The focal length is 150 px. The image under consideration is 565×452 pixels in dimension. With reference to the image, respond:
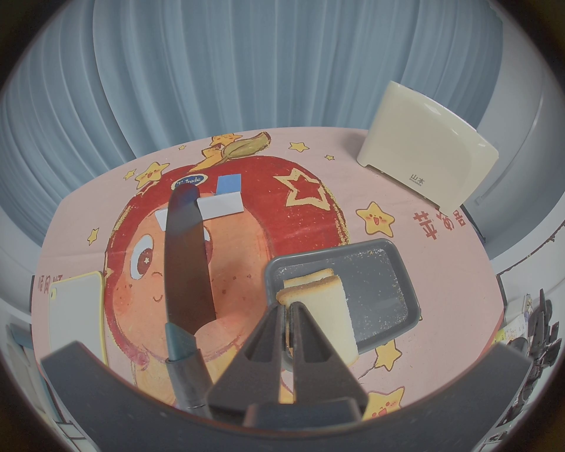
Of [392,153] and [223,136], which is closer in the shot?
[392,153]

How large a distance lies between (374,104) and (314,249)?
1.12m

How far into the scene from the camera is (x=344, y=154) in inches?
11.30

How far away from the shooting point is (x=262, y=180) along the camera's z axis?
0.762 ft

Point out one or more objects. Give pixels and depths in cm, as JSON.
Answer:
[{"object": "grey tray", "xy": [383, 294], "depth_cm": 13.9}, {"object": "dark blade", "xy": [185, 259], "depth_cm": 11.8}]

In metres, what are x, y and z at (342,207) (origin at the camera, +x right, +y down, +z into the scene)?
(0.086, -0.027, 0.208)

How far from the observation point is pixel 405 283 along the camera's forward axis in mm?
141

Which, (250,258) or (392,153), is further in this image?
(392,153)

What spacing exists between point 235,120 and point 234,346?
0.92 m

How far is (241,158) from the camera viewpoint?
0.27 meters

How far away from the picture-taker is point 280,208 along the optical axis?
203 millimetres

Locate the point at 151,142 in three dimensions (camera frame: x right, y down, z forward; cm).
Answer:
(-74.2, -47.2, 63.7)

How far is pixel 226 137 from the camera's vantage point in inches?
12.42

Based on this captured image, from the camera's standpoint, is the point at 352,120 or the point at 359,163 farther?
the point at 352,120

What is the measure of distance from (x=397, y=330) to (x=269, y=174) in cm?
26.7

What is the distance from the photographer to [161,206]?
0.20 metres

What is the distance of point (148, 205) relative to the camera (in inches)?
7.97

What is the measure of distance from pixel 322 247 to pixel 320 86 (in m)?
0.90
